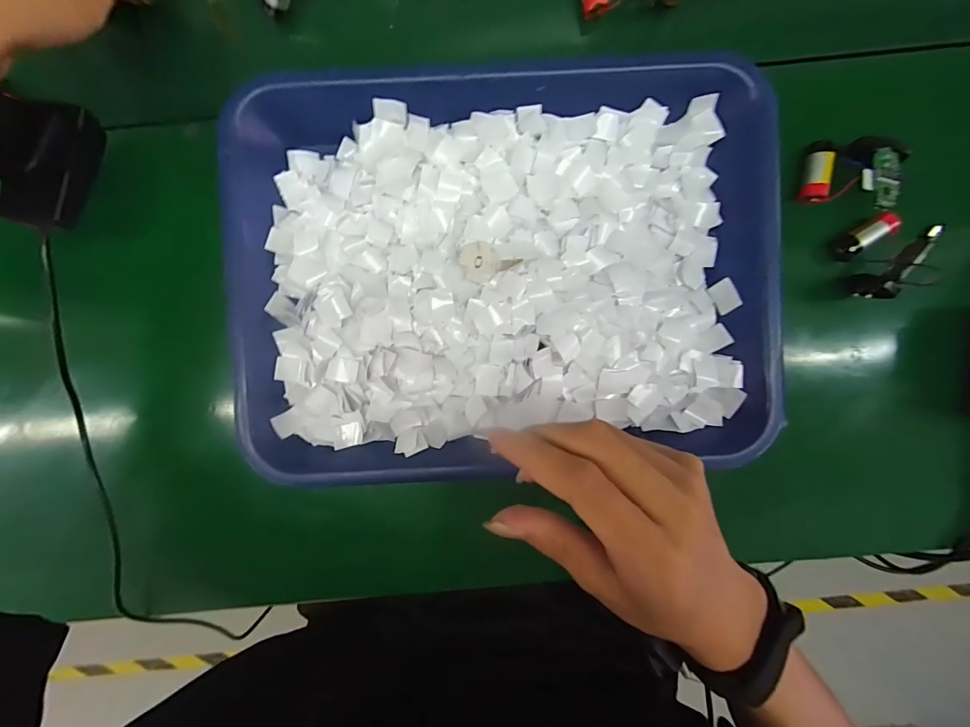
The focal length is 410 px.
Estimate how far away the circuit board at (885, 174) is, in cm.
25.9
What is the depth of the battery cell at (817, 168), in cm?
27.6
